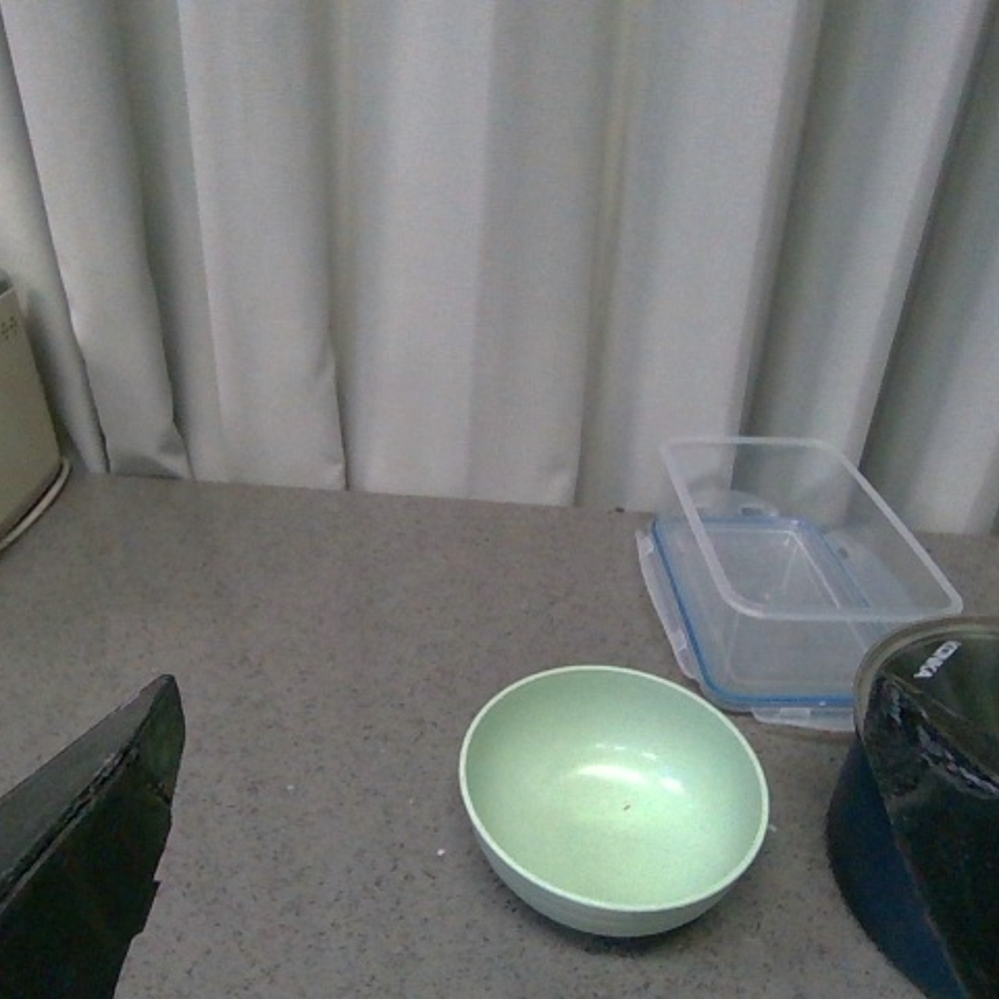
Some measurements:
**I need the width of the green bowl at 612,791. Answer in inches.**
5.3 inches, roughly.

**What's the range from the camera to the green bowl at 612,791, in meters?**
The depth is 0.418 meters.

